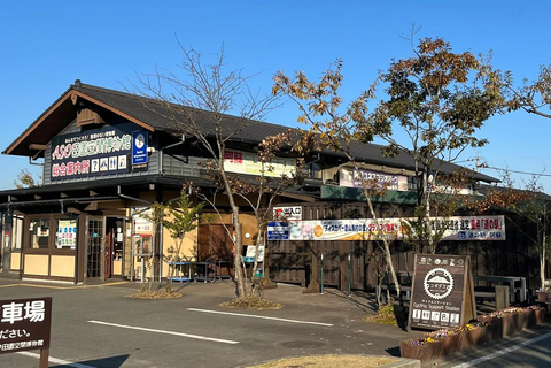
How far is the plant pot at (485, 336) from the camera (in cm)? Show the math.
Endpoints: (484, 326), (484, 343)
True size ≈ 28.5 cm
Size in the image = 343 - 326 = 17 px
Focal length ≈ 560 px
Distance from the camera = focal length × true size / size in the image = 560 × 28.5 / 17 = 938.8 cm
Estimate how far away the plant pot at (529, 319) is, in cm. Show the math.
Endpoints: (530, 310), (530, 327)
True size ≈ 32.6 cm
Size in the image = 327 - 310 = 17 px
Distance from the camera = focal length × true size / size in the image = 560 × 32.6 / 17 = 1073.9 cm
